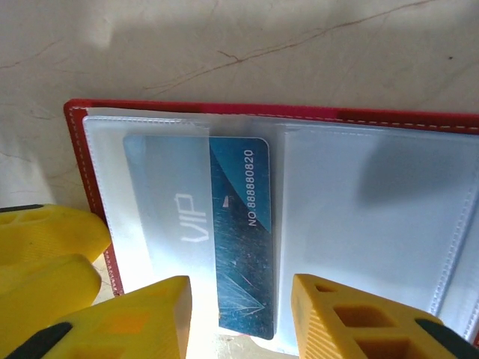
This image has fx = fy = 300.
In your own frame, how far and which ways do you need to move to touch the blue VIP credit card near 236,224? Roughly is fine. left 0 cm / up 1 cm / forward 2 cm
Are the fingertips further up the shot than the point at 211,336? yes
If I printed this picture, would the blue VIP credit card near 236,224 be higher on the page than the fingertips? yes
